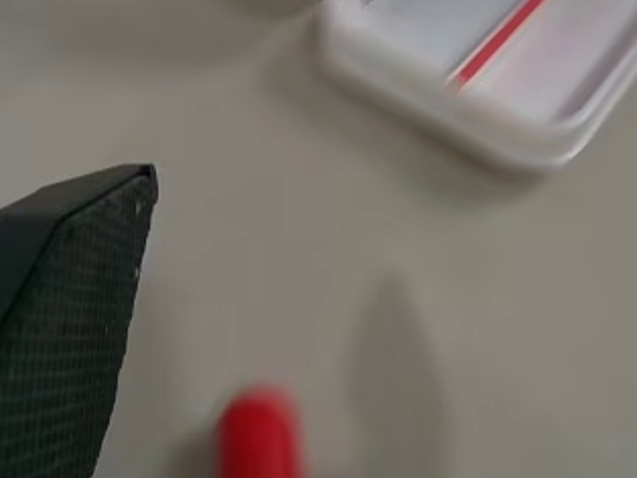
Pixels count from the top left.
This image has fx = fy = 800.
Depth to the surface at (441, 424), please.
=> 172 mm
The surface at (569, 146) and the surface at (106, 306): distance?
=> 148 mm
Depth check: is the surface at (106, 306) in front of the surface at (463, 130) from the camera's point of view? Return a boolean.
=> True
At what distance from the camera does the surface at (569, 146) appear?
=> 203 mm
